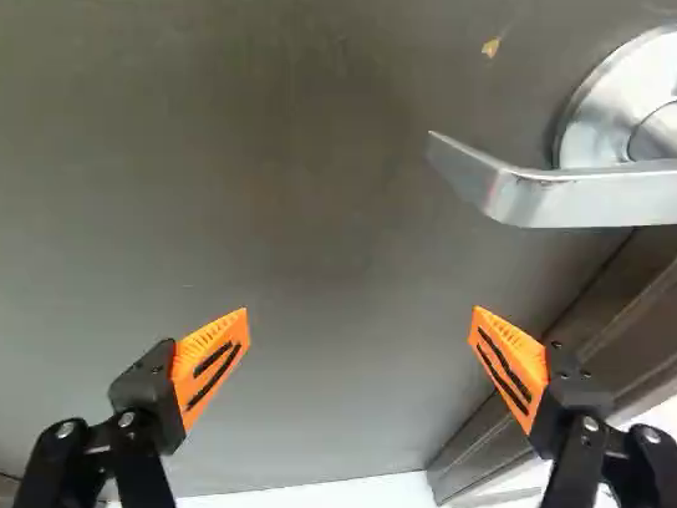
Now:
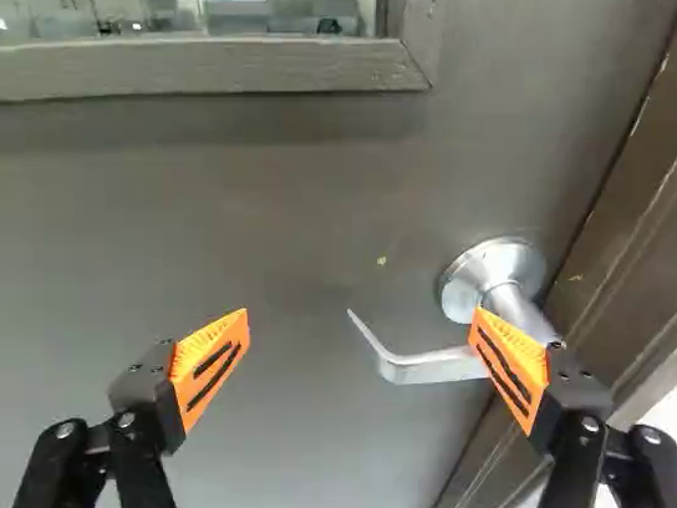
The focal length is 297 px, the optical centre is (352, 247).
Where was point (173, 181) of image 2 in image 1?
out of view
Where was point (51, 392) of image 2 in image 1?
[26, 259]
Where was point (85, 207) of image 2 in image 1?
out of view
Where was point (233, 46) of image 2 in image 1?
out of view
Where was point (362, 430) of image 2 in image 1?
[404, 341]
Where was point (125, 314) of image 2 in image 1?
[100, 129]
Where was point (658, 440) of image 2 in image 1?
on the gripper
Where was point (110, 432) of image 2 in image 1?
on the gripper
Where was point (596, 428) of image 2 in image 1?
on the gripper
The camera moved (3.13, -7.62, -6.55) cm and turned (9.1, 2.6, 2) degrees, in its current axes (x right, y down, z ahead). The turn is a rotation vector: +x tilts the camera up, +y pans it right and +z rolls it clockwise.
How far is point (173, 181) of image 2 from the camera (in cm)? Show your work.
Match in image 1: out of view, so can't triangulate
Depth ≈ 16.1 cm
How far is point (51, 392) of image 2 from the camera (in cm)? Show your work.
Match in image 1: (26, 259)
Lens distortion: too large to triangulate
Depth ≈ 23.8 cm
